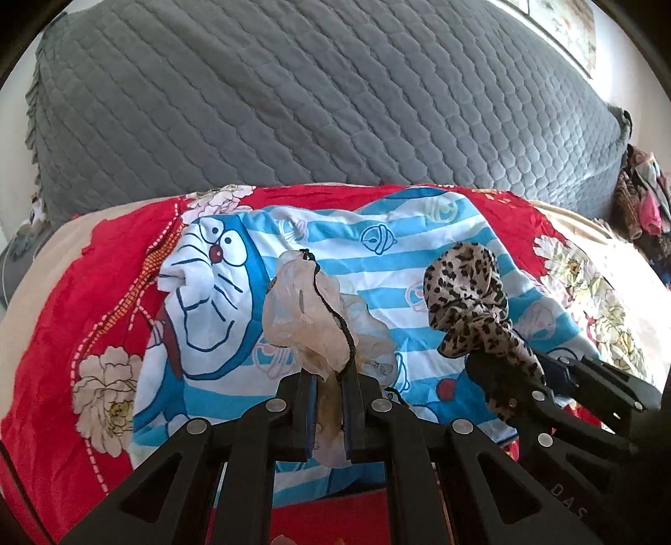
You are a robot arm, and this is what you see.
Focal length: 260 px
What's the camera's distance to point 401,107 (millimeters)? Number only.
380

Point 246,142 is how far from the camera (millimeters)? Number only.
375

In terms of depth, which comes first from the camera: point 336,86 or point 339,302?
point 339,302

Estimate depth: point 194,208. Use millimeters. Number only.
302

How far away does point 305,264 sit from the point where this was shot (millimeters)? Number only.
107

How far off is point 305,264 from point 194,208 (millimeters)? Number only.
278

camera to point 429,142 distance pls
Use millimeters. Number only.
427

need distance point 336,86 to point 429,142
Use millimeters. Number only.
210

